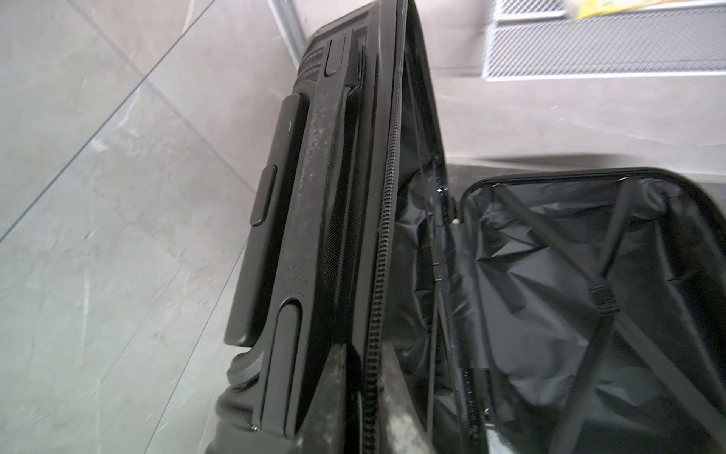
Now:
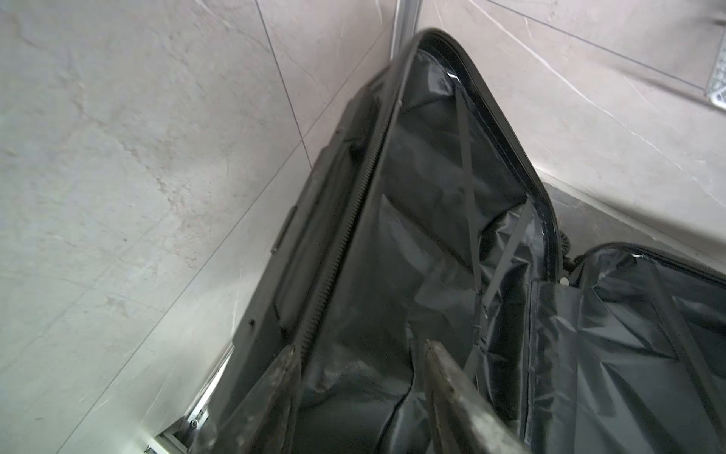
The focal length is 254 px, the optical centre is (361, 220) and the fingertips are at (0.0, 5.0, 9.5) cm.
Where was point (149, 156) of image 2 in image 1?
[161, 236]
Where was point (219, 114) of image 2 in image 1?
[196, 202]
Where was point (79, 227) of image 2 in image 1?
[129, 284]
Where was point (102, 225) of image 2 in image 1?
[141, 280]
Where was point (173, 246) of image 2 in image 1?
[188, 293]
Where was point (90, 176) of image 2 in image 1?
[131, 253]
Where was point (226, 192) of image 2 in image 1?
[216, 250]
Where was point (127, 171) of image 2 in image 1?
[151, 246]
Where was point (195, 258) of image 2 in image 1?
[206, 302]
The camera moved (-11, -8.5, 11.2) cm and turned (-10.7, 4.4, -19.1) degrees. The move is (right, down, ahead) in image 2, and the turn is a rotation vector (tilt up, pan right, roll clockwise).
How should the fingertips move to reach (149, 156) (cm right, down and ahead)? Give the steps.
Match in image 1: (161, 236)
Lens distortion: small, but non-square pixels can throw off triangulation
Estimated depth: about 18.6 cm
Right of the camera: about -15.6 cm
Down from the camera: about -4.4 cm
Offset = (right, down, depth) - fingertips = (-15.6, -4.4, 18.6) - (0.0, 5.0, 9.5) = (-15.6, -9.4, 9.1) cm
Would closing now pinch that exact spot? no
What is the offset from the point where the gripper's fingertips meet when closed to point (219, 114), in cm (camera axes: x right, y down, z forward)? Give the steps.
Match in image 1: (196, 202)
Lens distortion: small
Corrected for the turn = (196, 202) rotated by (10.7, -4.4, 19.1) degrees = (182, 88)
Parallax in x = 182 - 219 = -37 px
Pixels from centre = 182 - 361 = -179 px
Depth = (focal length * move right - pixels from centre * move ahead) / parallax = (254 * (-11) - (-179) * 11.2) / (-37) = (-2794 - (-2004.8)) / (-37) = -789.2 / (-37) = 21.3 cm
Right of the camera: about -11.9 cm
Down from the camera: about -8.3 cm
Offset = (right, down, depth) - fingertips = (-11.9, -8.3, 21.3) - (0.0, 5.0, 9.5) = (-11.9, -13.3, 11.8) cm
Would closing now pinch that exact spot? no
